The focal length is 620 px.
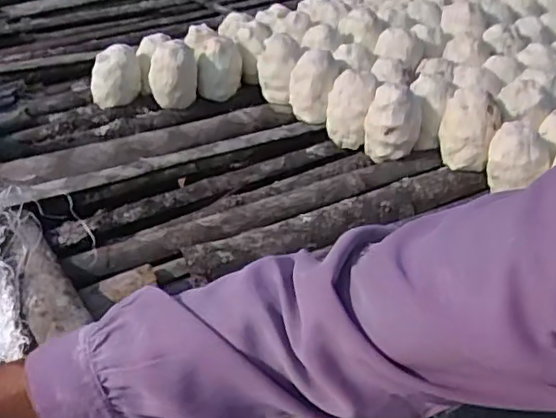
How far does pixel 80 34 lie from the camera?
46.69 inches

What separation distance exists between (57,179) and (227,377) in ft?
1.735

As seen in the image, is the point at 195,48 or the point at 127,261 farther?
the point at 195,48

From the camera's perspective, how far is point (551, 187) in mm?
254

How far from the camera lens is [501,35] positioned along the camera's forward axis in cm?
100.8

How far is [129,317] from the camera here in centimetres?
36.8

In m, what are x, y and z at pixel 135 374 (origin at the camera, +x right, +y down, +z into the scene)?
(-0.081, 0.094, 0.354)

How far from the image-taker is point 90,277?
27.89 inches

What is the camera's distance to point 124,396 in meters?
0.361

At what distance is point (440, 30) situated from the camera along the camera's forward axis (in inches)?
40.55

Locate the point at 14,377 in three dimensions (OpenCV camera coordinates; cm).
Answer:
(-15.2, 9.7, 36.2)

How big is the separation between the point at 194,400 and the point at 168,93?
2.199ft

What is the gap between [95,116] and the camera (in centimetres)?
97.5

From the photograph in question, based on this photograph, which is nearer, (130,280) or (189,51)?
(130,280)

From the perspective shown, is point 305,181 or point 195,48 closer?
point 305,181

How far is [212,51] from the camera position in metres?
0.990

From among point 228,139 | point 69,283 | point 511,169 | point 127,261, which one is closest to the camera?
point 69,283

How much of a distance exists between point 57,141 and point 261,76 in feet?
1.064

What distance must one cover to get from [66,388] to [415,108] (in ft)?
2.073

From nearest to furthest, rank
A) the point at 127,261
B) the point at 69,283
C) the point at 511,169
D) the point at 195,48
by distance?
1. the point at 69,283
2. the point at 127,261
3. the point at 511,169
4. the point at 195,48

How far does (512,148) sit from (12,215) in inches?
24.48

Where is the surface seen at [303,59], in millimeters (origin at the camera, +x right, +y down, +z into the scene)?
(38, -223, 926)

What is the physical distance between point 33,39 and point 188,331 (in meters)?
0.987
